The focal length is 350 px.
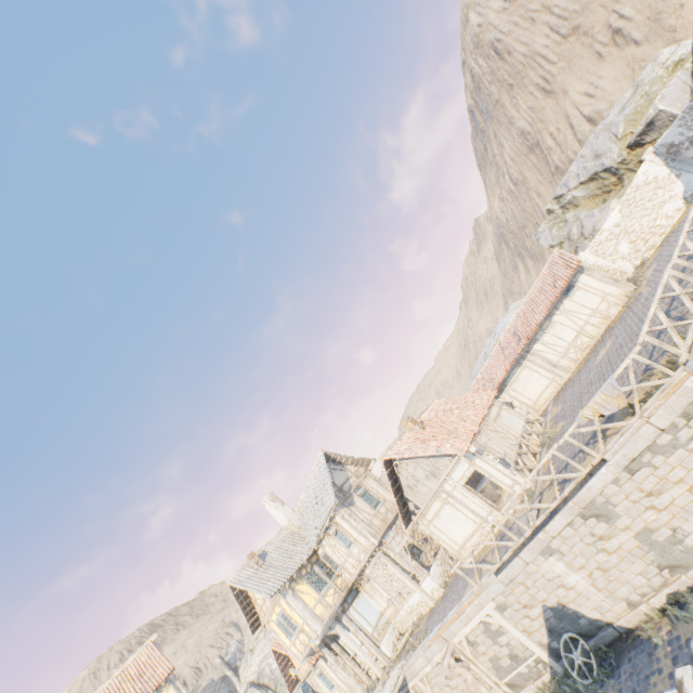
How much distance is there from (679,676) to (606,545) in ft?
21.6

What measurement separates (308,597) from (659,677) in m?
16.4

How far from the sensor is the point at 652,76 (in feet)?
68.8

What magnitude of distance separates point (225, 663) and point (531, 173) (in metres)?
88.0

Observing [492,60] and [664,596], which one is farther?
[492,60]

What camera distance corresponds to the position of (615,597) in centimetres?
1031

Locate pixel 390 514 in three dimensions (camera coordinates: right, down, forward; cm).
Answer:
(267, 1027, 2112)

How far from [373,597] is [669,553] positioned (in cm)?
1697

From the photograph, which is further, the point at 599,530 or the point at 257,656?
the point at 257,656

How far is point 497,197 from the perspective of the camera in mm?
71938

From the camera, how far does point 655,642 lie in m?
9.24

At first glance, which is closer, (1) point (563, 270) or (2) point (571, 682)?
(2) point (571, 682)

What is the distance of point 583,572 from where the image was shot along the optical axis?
10.6 metres

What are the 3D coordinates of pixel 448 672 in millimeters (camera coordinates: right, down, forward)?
(4280, 13654, 14492)

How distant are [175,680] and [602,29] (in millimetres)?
69374

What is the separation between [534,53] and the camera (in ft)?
163

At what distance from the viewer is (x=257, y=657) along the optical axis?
5112 cm

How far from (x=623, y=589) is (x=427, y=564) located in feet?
36.3

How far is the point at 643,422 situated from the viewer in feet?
29.4

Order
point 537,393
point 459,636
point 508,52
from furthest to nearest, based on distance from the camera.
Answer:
1. point 508,52
2. point 537,393
3. point 459,636

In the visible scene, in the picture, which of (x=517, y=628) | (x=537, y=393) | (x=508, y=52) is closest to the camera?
(x=517, y=628)

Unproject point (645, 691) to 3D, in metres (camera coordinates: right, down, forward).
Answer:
(7.51, 8.65, 8.69)

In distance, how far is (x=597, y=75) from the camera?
39062mm
